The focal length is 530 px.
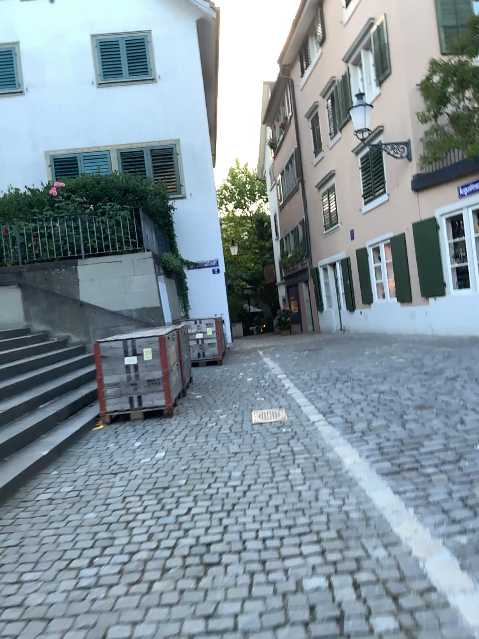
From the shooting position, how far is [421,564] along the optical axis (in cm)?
242

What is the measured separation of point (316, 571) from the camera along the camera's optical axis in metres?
2.47

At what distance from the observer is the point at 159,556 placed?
2.75 meters

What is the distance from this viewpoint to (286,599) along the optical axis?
2.27 meters

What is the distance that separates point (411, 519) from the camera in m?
2.88

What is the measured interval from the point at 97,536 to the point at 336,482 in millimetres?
1559

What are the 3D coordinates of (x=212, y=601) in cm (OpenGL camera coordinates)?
(-11, -125, -230)

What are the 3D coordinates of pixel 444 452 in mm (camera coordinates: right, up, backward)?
(1485, -1005, -3846)

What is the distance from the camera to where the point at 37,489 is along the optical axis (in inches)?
153

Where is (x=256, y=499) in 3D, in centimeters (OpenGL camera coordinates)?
(12, -119, -341)

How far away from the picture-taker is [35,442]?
4.71 metres

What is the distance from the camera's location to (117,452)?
15.4 feet

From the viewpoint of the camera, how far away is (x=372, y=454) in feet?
13.2

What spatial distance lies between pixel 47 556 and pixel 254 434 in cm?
237
